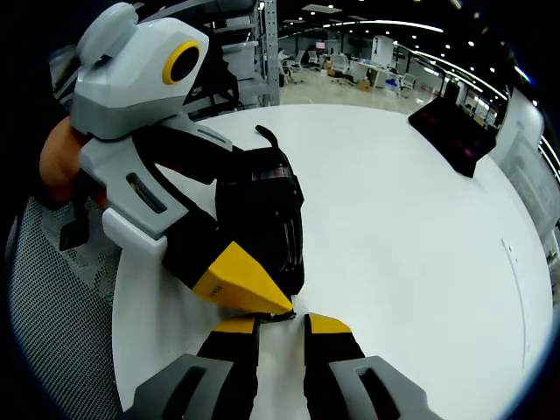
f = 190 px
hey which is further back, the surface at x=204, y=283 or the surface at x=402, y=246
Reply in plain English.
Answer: I'd go with the surface at x=402, y=246.
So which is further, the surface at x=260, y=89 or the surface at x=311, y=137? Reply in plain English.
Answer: The surface at x=260, y=89, it's more distant.
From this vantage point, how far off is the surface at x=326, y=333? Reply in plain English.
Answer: I'd say 0.079 metres.
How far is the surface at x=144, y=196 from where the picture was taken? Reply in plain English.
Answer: It's 0.076 metres away.
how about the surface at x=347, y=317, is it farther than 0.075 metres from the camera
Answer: Yes.
